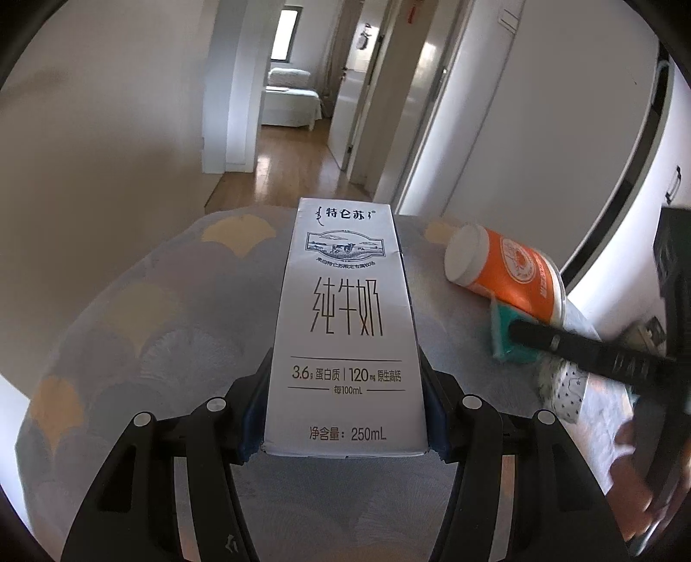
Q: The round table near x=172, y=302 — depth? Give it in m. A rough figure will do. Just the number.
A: 0.14
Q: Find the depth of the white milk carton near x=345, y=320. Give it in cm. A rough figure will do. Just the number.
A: 10
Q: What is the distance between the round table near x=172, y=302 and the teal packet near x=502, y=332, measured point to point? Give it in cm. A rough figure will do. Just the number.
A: 23
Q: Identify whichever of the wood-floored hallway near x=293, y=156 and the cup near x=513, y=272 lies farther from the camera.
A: wood-floored hallway
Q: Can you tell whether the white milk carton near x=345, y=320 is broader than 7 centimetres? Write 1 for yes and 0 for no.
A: 0
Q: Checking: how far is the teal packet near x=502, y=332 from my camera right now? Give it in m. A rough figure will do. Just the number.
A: 0.17
